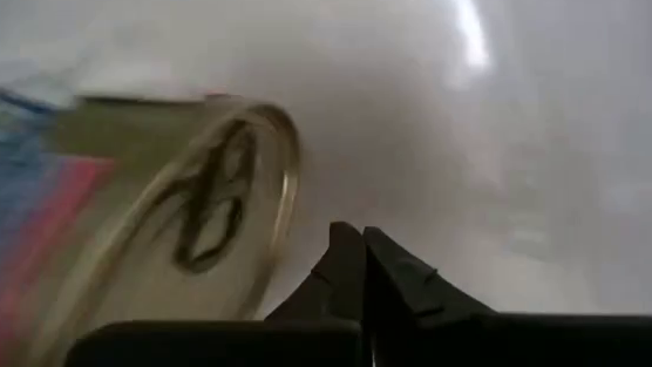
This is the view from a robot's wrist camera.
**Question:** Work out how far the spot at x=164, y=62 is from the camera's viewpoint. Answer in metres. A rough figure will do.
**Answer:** 0.12

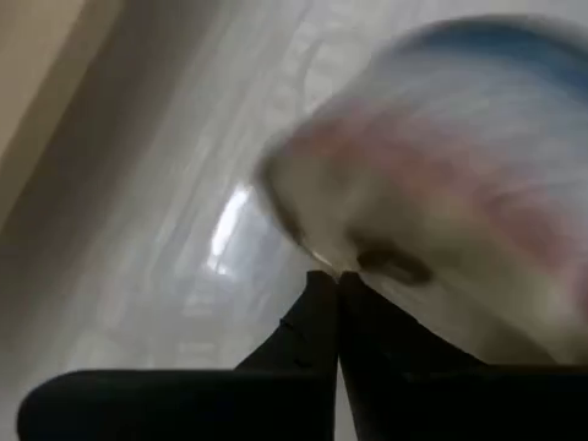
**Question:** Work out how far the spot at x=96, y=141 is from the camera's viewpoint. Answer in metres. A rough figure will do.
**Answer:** 0.14

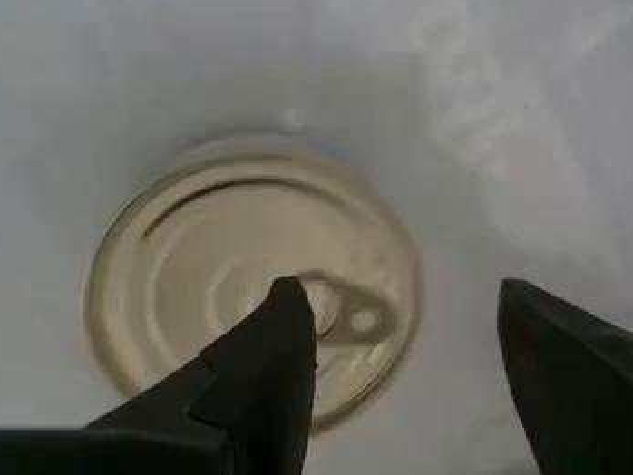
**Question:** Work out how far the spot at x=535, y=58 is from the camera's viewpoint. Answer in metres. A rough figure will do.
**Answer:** 0.18

